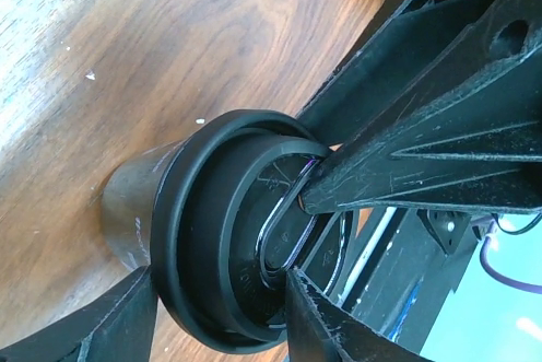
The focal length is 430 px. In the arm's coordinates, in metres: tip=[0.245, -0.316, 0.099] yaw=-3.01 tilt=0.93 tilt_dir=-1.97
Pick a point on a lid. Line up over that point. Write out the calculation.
Lid: at (215, 235)
Spot straight below the gripper: (219, 276)
Offset right in the image ≈ -0.013 m
Offset up in the image ≈ 0.018 m
Image right, in the arm's axes = (cos(yaw), sin(yaw)) = (cos(-3.01), sin(-3.01)) = (-0.991, -0.131)
Image up, in the arm's axes = (-sin(yaw), cos(yaw)) = (0.131, -0.991)
Move = offset right * image right + offset up * image up = -0.013 * (-0.991, -0.131) + 0.018 * (0.131, -0.991) = (0.015, -0.016) m
Goal = tip + move = (0.245, -0.316) + (0.015, -0.016) = (0.260, -0.332) m
Length of the move = sqrt(0.015^2 + (-0.016)^2) = 0.022 m
Lined up to begin with (within 0.02 m)? 0.022 >= 0.02, so no
